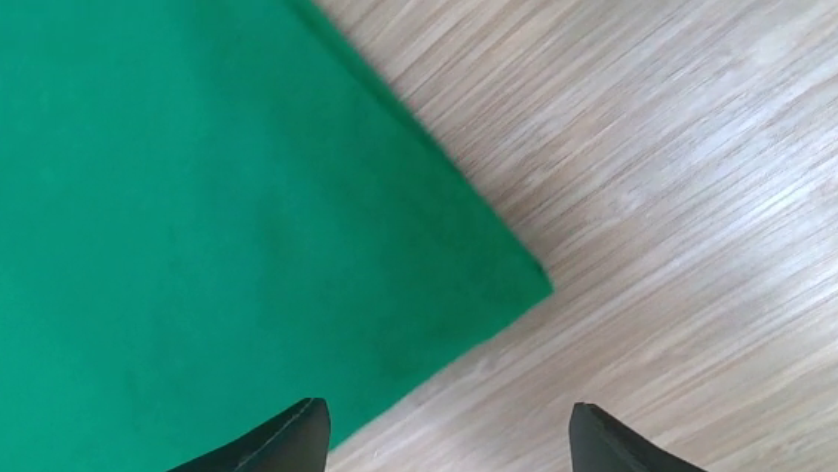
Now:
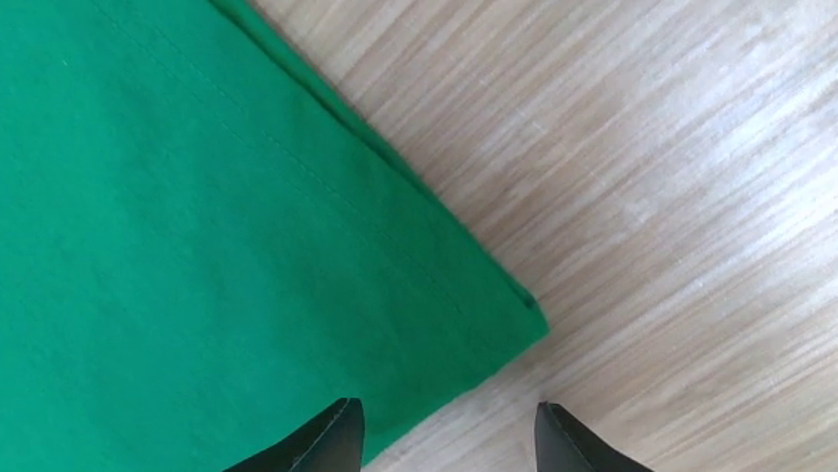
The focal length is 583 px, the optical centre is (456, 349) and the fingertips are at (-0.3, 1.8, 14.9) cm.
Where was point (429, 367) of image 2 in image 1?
[450, 325]
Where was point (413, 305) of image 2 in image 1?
[440, 269]
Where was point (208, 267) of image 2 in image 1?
[265, 229]
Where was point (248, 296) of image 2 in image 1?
[298, 255]
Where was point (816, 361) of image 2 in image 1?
[771, 331]
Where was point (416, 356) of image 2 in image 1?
[439, 315]
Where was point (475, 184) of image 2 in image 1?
[498, 172]
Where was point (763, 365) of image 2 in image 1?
[728, 334]
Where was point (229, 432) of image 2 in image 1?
[268, 378]
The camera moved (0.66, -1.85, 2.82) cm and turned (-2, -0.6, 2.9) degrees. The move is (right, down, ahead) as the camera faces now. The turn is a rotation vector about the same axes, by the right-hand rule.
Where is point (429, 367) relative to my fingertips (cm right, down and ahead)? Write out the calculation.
Match in image 1: (450, 325)
Lens distortion: small
Corrected for the turn = (450, 325) rotated by (2, 0.6, -2.9) degrees = (454, 305)
Disparity in y = 305 - 367 = -62 px
Pixels from centre = 305 - 349 = -44 px
Depth = (focal length × move down - pixels from centre × move ahead) / disparity = (583 × (-1.85) - (-44) × 2.82) / (-62) = (-1078.55 - (-124.08)) / (-62) = -954.47 / (-62) = 15.4 cm
Right of the camera = (x - centre x) × depth / focal length = (429 - 456) × 15.4 / 583 = -0.7 cm
Down from the camera = (y - centre y) × depth / focal length = (367 - 349) × 15.4 / 583 = 0.5 cm
From the fingertips = (right, down, depth) - fingertips = (-0.7, 0.5, 15.4) - (-0.3, 1.8, 14.9) = (-0.4, -1.3, 0.5) cm
Would the fingertips close on that exact spot? maybe
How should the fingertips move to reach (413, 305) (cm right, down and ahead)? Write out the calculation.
Match in image 1: (440, 269)
Lens distortion: small
Corrected for the turn = (440, 269) rotated by (2, 0.6, -2.9) degrees = (441, 249)
Disparity in y = 249 - 305 = -56 px
Pixels from centre = 249 - 349 = -100 px
Depth = (focal length × move down - pixels from centre × move ahead) / disparity = (583 × (-1.85) - (-100) × 2.82) / (-56) = (-1078.55 - (-282)) / (-56) = -796.55 / (-56) = 14.2 cm
Right of the camera = (x - centre x) × depth / focal length = (413 - 456) × 14.2 / 583 = -1.0 cm
Down from the camera = (y - centre y) × depth / focal length = (305 - 349) × 14.2 / 583 = -1.1 cm
From the fingertips = (right, down, depth) - fingertips = (-1.0, -1.1, 14.2) - (-0.3, 1.8, 14.9) = (-0.7, -2.9, -0.7) cm
Would the fingertips close on that exact spot? no
